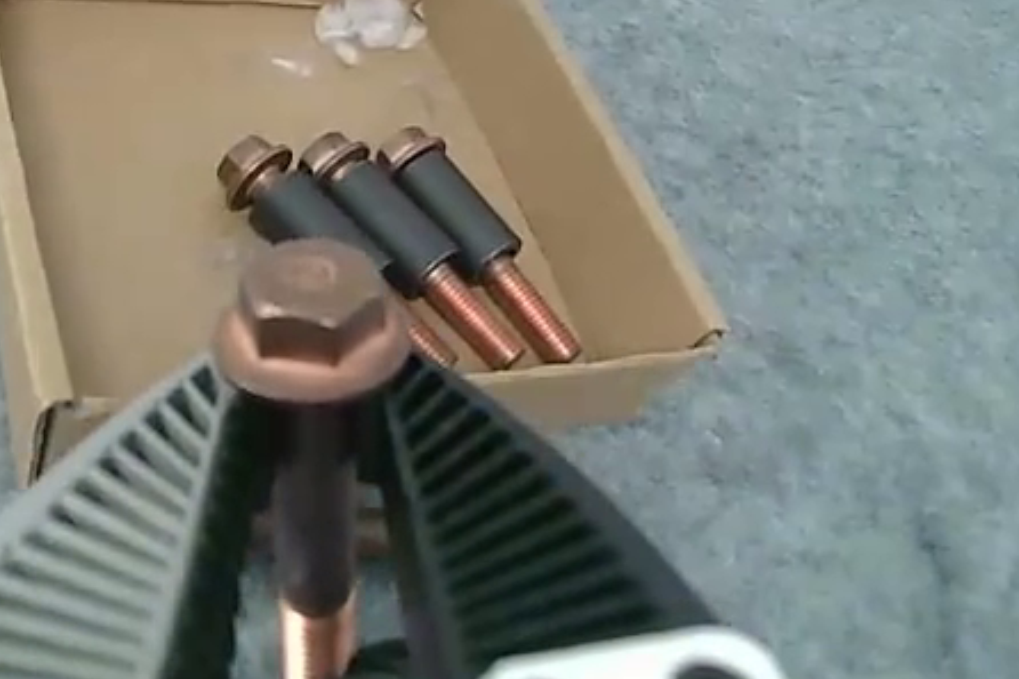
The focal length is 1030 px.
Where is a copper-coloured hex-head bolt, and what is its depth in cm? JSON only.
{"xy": [414, 154], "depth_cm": 23.9}
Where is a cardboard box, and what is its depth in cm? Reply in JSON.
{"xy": [135, 14], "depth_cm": 26.2}
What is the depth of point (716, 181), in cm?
28.4
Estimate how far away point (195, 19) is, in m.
0.267
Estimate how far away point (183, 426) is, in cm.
10.2
